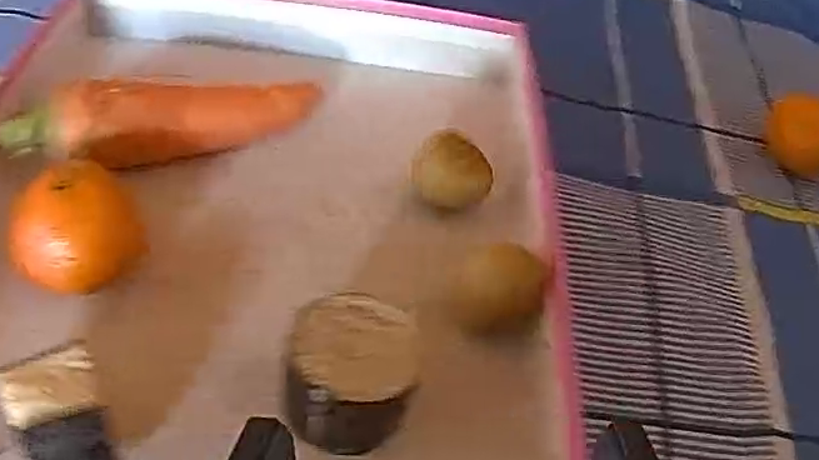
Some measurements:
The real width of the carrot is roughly 0.027 m.
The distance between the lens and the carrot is 0.230 m.
